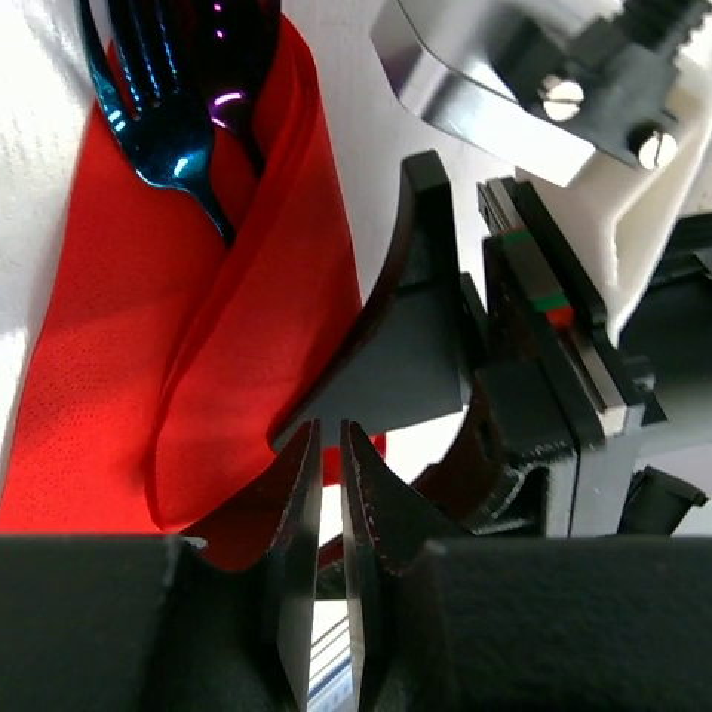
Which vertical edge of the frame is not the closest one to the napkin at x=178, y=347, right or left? right
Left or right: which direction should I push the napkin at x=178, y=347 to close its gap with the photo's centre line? right
